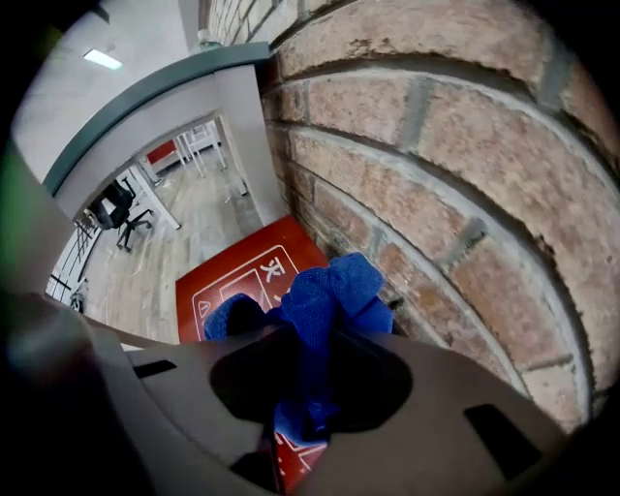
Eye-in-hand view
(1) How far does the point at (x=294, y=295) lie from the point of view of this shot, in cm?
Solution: ~10.0 centimetres
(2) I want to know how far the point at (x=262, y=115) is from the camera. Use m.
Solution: ~0.160 metres
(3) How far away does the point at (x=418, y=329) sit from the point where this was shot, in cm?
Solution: ~13.7 centimetres
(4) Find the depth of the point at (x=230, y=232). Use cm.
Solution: ~98.3 centimetres
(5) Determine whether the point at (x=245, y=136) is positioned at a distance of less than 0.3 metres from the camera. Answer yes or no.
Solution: Yes
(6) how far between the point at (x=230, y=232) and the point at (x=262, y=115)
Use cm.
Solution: ~98.1 centimetres
